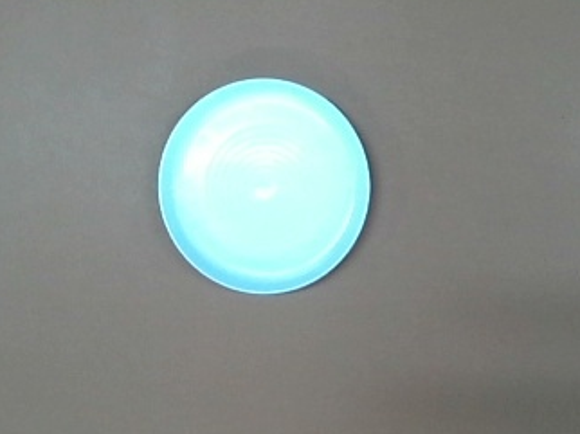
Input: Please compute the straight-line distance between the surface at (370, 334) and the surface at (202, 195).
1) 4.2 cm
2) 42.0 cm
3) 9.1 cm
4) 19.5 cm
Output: 4) 19.5 cm
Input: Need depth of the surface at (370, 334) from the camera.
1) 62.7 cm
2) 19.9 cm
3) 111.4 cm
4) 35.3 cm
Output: 1) 62.7 cm
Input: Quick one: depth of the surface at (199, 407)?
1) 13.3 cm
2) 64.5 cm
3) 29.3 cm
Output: 2) 64.5 cm
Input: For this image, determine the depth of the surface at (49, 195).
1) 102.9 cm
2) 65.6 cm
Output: 2) 65.6 cm
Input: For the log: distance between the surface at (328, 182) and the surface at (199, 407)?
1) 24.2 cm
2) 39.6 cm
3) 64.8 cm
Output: 1) 24.2 cm
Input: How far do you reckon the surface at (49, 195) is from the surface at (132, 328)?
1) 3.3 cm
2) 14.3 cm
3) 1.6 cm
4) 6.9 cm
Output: 2) 14.3 cm
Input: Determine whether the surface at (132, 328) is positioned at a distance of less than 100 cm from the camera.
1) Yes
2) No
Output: 1) Yes
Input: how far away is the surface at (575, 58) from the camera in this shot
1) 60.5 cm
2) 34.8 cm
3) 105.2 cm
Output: 1) 60.5 cm
